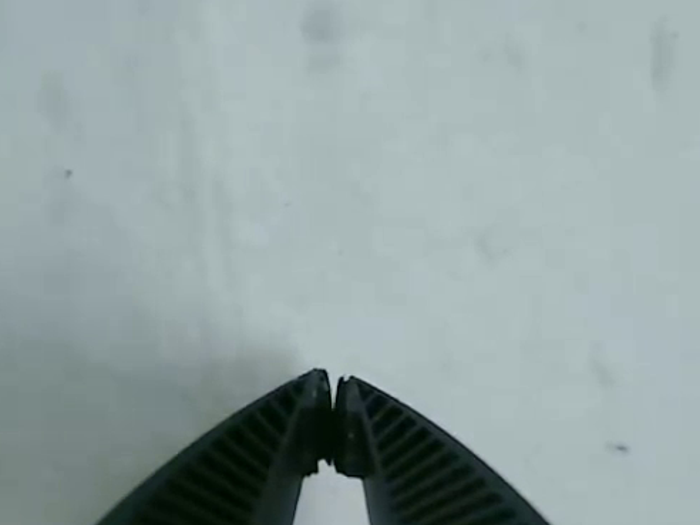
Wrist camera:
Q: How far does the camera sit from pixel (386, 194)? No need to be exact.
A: around 0.17 metres
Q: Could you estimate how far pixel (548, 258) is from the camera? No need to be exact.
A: around 0.19 metres
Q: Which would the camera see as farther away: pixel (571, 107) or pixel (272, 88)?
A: pixel (571, 107)
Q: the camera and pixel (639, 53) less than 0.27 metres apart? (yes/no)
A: yes
